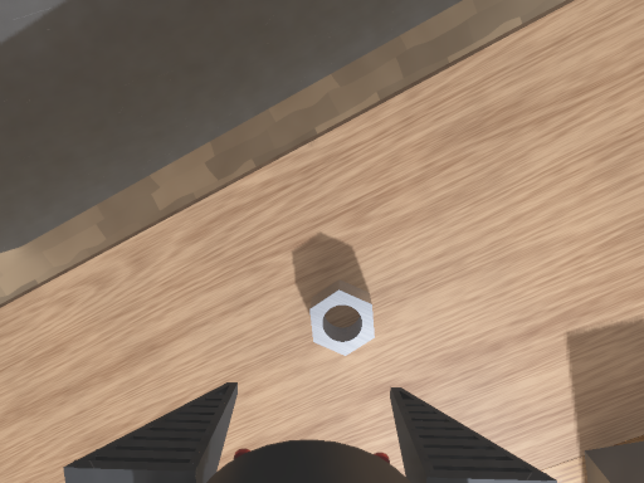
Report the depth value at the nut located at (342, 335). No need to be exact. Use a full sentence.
Relative to the camera, the nut located at (342, 335) sits at a depth of 217 millimeters.
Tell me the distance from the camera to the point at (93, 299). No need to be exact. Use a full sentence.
From the viewpoint of this photo, the point at (93, 299) is 229 millimeters away.
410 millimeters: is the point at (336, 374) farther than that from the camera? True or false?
false
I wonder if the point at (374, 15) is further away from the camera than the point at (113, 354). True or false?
true
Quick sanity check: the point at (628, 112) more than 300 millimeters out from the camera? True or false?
false
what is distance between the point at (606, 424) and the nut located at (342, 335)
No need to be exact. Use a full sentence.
Taking depth into account, the point at (606, 424) and the nut located at (342, 335) are 165 millimeters apart.
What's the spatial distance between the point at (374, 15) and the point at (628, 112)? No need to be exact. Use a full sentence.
The distance from the point at (374, 15) to the point at (628, 112) is 645 millimeters.
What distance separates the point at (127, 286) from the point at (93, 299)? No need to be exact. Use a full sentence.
As the crow flies, the point at (127, 286) to the point at (93, 299) is 23 millimeters.
